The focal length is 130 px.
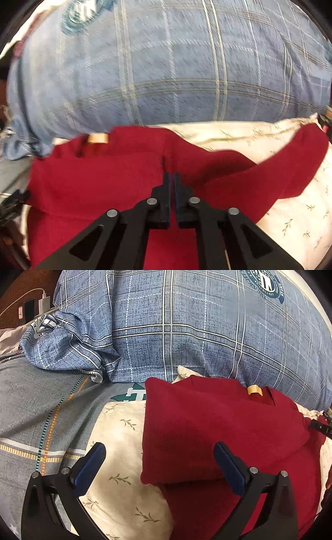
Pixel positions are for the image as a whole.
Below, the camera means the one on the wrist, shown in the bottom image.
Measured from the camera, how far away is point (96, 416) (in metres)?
0.191

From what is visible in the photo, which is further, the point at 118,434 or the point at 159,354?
the point at 159,354

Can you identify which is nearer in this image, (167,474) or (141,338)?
(167,474)

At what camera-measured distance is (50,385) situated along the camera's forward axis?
0.462ft

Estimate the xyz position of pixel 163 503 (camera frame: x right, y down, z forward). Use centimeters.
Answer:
(0.4, 9.5, 9.8)

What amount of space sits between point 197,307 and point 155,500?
29.5 cm

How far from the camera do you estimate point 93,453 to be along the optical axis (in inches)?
3.29

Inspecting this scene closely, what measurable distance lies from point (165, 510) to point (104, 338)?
0.871ft

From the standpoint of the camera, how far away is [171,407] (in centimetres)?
12.9

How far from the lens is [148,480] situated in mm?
102

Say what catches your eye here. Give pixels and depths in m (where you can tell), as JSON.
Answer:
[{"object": "dark red garment", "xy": [218, 428], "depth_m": 0.116}, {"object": "cream leaf-print cloth", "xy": [122, 436], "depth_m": 0.156}, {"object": "grey striped sheet", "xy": [31, 415]}, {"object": "tan tag", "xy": [255, 390], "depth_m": 0.218}, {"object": "bulky blue plaid duvet", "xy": [197, 328], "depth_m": 0.196}]

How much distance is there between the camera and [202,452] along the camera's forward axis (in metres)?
0.105

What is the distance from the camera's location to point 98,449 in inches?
3.52

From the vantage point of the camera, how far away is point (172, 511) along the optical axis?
0.292 feet

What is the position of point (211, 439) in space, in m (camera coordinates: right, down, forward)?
(0.049, 0.032, 0.111)

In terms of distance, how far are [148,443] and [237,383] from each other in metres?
0.220

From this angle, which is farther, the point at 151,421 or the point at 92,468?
the point at 151,421

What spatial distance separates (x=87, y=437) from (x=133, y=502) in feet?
0.373
